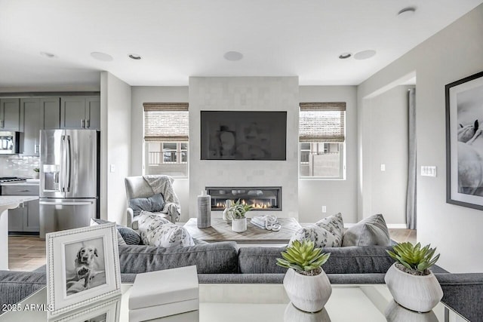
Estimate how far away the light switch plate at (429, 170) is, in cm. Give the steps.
Opposite edges: (420, 171), (436, 171)
True size ≈ 18.6 cm
Size in pixels = 436 - 420 = 16 px
Focal length ≈ 240 px
Depth = focal length × true size / size in pixels = 240 × 18.6 / 16 = 279.0 cm
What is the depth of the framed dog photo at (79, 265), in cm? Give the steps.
Opposite edges: (59, 231), (59, 318)
True size ≈ 27.3 cm
Size in pixels = 318 - 231 = 87 px
Depth = focal length × true size / size in pixels = 240 × 27.3 / 87 = 75.3 cm
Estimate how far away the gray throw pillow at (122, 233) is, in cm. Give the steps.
Opposite edges: (90, 224), (141, 240)
True size ≈ 32.9 cm
Size in pixels = √((141 - 90)² + (240 - 224)²) = 53 px
Depth = focal length × true size / size in pixels = 240 × 32.9 / 53 = 149.0 cm
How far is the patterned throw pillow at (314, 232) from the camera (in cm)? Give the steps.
Opposite edges: (291, 236), (343, 236)
True size ≈ 30.7 cm
Size in pixels = 343 - 291 = 52 px
Depth = focal length × true size / size in pixels = 240 × 30.7 / 52 = 141.7 cm
